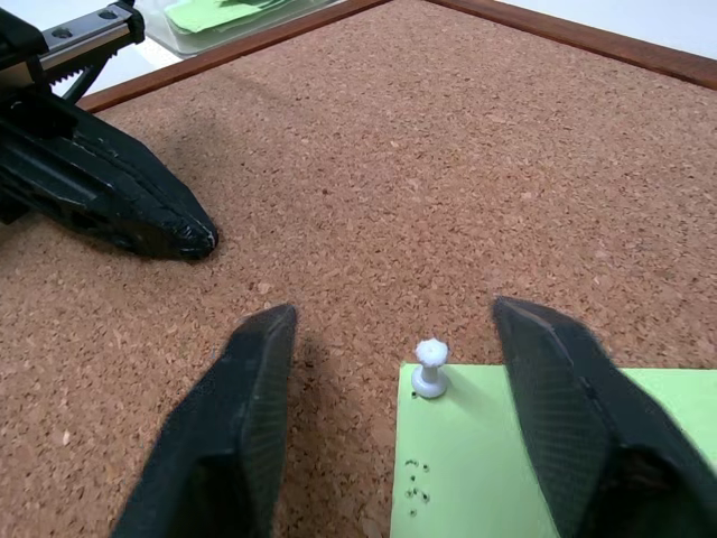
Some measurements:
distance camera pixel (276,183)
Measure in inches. approximately 6.2 inches
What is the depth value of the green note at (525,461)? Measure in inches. approximately 3.4 inches
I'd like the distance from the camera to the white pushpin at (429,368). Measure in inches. approximately 3.6 inches
